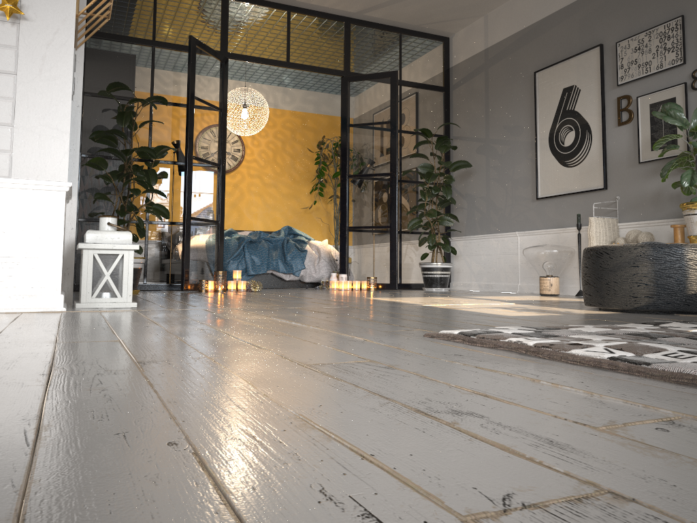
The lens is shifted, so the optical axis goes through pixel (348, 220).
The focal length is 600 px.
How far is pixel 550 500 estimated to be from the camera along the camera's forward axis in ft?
1.68

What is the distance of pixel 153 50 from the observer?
576 centimetres

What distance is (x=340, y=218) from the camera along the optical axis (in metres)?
6.46

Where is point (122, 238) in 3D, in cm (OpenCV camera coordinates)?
(-117, 9, 310)

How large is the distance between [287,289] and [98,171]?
2180mm

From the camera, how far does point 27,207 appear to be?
2.74 metres

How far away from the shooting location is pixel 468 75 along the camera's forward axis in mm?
6826

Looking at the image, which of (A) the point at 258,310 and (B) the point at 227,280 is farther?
(B) the point at 227,280

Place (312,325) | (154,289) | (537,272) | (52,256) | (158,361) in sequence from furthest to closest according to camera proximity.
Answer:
(154,289)
(537,272)
(52,256)
(312,325)
(158,361)

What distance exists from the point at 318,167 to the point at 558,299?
17.2ft

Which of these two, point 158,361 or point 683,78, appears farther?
point 683,78

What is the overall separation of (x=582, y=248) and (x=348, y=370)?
4485 millimetres

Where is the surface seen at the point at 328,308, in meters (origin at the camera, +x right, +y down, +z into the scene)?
(-0.11, 0.46, 3.15)

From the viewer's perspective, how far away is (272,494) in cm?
52

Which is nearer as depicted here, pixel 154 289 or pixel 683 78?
pixel 683 78

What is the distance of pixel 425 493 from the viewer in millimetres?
525

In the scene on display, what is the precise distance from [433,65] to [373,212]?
204cm

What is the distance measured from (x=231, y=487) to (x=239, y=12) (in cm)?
617

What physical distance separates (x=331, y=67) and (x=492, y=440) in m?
6.16

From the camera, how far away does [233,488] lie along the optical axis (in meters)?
0.54

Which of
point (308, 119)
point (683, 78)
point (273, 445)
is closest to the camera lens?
point (273, 445)

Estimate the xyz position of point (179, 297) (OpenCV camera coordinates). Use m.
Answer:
(-1.18, 0.54, 4.19)

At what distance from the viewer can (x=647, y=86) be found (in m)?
4.67
